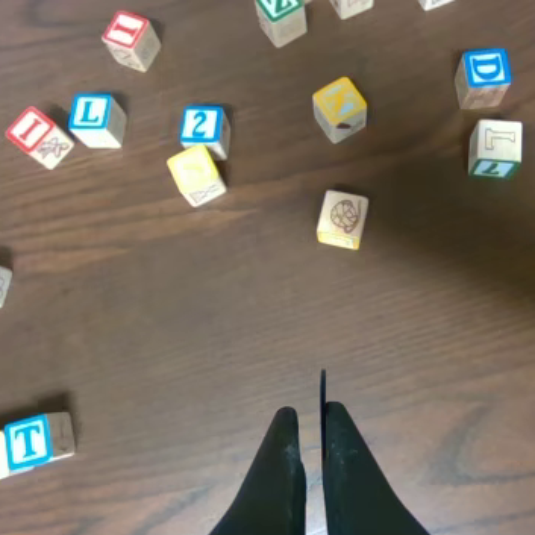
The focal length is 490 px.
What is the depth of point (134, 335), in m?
0.361
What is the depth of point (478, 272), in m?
0.353
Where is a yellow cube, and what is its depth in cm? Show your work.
Location: (191, 165)
Opposite edges: (184, 150), (209, 200)
Span in pixels = √((209 − 184)² + (200 − 150)²) = 56 px
Physical span ≈ 4.0 cm
Depth = focal length × physical span / span in pixels = 490 × 4.0 / 56 = 35.0 cm
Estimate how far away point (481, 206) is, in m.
0.364
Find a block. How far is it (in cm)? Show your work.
Location: (34, 134)
Opposite edges: (26, 153), (54, 123)
Span in pixels = √((54 − 26)² + (153 − 123)²) = 41 px
Physical span ≈ 3.1 cm
Depth = focal length × physical span / span in pixels = 490 × 3.1 / 41 = 37.0 cm
